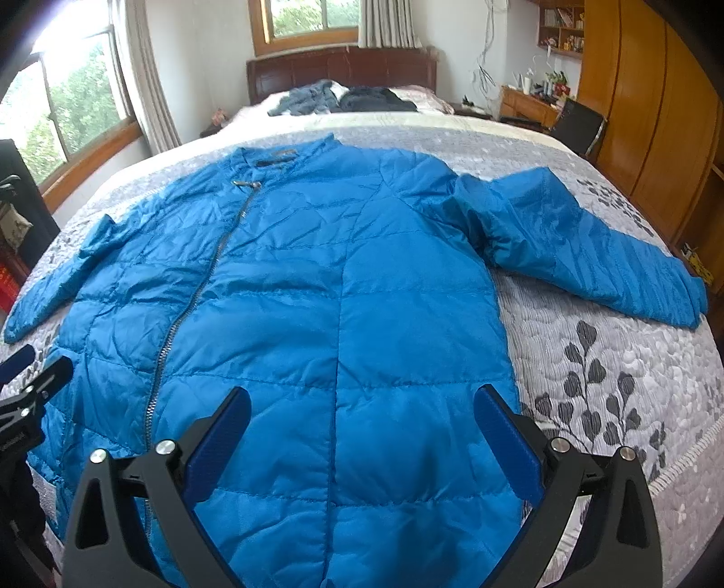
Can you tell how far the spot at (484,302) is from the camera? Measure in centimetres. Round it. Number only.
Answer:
18
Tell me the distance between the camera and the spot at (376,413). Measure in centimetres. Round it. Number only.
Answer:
13
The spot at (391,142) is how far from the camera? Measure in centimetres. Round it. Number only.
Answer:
40
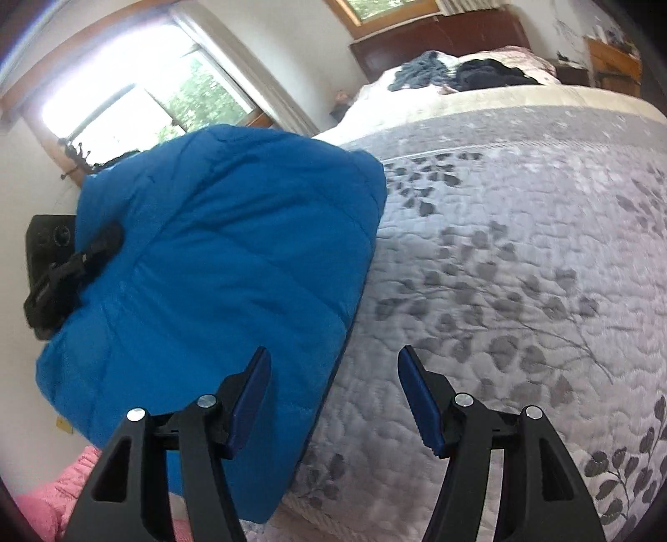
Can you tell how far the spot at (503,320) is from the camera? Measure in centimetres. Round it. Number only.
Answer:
18
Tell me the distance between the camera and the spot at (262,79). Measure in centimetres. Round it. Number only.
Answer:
157
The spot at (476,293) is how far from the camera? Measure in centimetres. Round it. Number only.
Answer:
20
